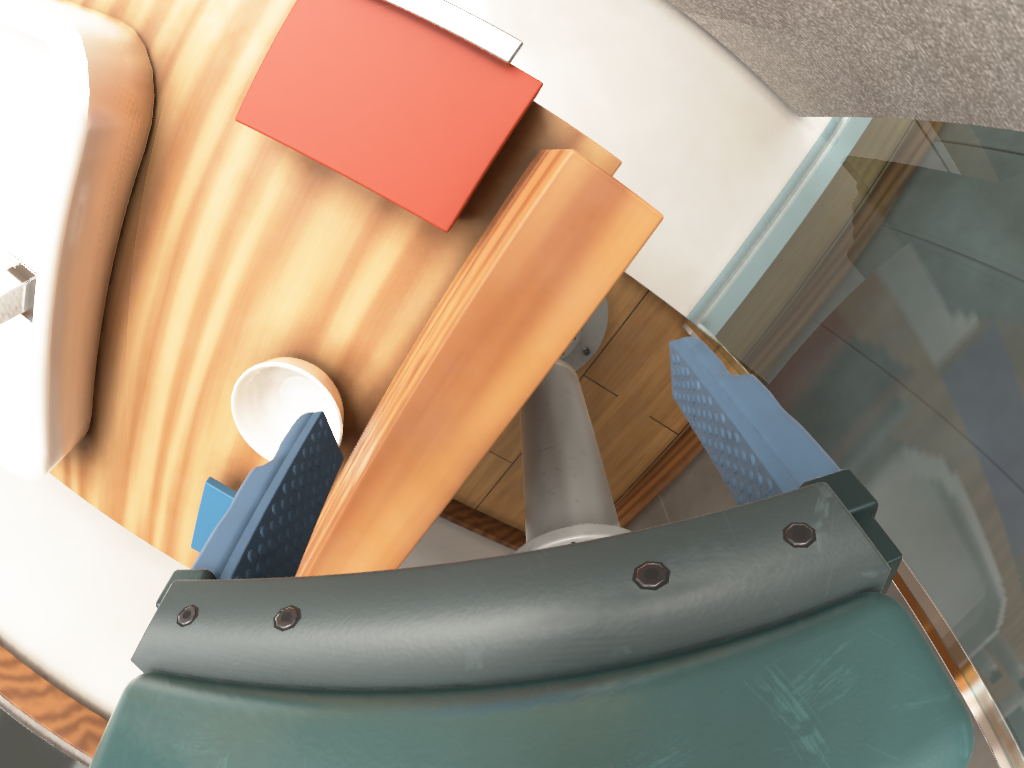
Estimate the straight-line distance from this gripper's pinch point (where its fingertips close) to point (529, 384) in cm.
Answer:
7.9

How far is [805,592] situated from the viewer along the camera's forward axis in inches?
1.85

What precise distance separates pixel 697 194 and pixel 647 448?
31.24 inches

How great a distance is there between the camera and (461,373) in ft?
0.744

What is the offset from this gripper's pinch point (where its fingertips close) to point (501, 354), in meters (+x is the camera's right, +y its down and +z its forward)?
(0.000, -0.019, 0.070)

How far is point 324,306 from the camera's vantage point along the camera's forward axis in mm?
406

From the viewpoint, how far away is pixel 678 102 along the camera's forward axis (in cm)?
102.3

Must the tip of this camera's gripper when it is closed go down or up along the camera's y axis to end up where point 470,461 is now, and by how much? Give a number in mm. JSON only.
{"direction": "down", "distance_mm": 34}

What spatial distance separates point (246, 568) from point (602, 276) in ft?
0.570

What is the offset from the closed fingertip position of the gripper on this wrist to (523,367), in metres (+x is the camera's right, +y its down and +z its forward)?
(0.010, -0.014, 0.073)

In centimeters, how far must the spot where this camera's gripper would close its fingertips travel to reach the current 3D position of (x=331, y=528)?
17.8

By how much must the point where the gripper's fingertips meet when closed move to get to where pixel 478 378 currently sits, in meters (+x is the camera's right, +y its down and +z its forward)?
(-0.011, -0.009, 0.076)

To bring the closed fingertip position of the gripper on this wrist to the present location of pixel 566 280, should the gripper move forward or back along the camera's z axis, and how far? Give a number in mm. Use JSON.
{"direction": "forward", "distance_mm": 55}

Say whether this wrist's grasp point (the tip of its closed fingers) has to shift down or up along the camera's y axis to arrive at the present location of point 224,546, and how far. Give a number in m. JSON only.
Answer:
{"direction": "down", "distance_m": 0.031}

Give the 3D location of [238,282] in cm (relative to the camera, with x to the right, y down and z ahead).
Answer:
(-24.8, -9.2, 39.2)

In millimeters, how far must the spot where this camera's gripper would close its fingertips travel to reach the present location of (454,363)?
77

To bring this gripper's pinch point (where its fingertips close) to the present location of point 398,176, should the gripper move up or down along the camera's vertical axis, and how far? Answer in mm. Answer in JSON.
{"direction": "up", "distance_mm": 143}

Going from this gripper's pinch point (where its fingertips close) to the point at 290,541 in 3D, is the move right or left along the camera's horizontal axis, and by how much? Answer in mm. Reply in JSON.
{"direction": "left", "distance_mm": 53}

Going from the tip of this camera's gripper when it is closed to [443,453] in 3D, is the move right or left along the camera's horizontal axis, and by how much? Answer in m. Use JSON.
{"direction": "left", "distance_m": 0.030}

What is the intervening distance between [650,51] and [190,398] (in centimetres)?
118.0
